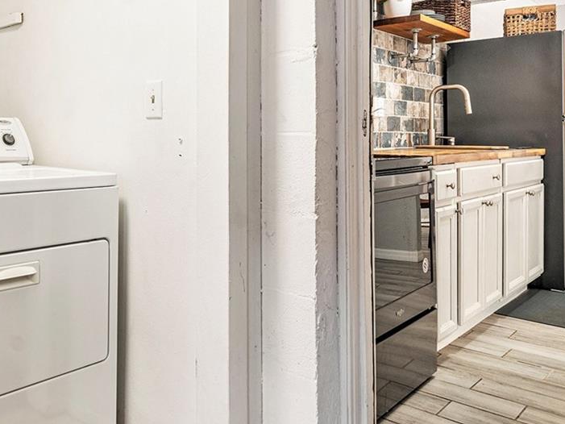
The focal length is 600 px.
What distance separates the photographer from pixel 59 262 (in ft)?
5.24

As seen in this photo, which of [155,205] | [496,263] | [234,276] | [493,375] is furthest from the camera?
[496,263]

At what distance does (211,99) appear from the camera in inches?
54.9

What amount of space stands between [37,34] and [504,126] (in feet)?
10.8

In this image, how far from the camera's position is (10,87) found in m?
2.16

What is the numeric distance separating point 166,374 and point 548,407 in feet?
4.70

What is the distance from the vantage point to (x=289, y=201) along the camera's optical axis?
56.8 inches

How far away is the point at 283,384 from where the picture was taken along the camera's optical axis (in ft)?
4.96

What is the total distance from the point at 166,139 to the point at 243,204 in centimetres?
37

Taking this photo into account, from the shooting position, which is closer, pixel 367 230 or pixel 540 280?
pixel 367 230

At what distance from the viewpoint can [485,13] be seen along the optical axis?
18.6ft

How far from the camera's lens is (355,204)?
1.49 m

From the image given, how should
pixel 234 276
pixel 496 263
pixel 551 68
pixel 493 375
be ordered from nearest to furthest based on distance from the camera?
pixel 234 276 → pixel 493 375 → pixel 496 263 → pixel 551 68

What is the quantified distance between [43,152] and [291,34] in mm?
1122

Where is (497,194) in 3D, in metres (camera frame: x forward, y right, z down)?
(3.39, 1.06, -0.11)

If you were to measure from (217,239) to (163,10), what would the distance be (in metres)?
0.69

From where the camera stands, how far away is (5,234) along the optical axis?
1457mm

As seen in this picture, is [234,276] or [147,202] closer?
[234,276]

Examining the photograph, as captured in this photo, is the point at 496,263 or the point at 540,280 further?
the point at 540,280

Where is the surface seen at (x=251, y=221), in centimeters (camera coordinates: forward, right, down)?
(148, -8, 2)

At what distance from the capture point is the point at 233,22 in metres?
1.36

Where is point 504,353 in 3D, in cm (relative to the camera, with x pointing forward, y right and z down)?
(302, 93, 59)

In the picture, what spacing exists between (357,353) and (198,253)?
43cm
